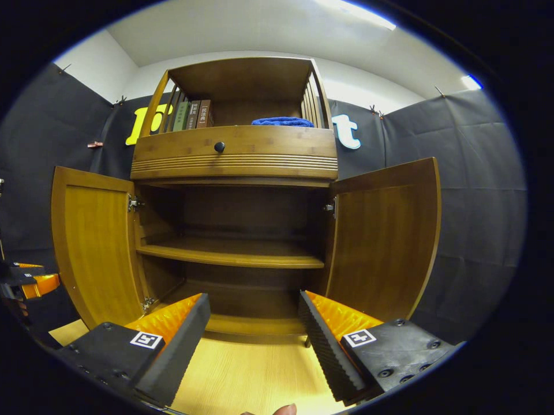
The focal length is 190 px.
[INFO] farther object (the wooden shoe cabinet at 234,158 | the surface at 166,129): the surface at 166,129
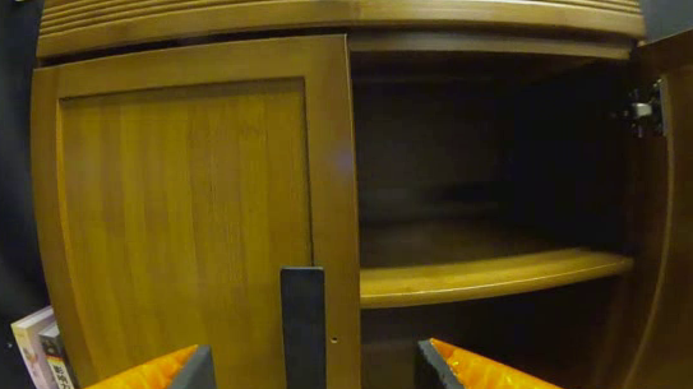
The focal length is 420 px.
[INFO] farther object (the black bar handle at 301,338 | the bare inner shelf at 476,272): the bare inner shelf
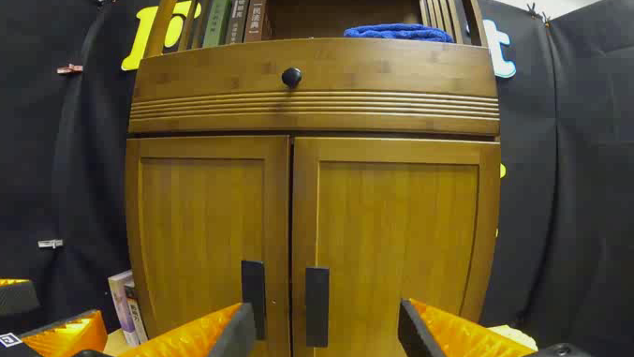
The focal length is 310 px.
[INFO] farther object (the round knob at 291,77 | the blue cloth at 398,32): the blue cloth
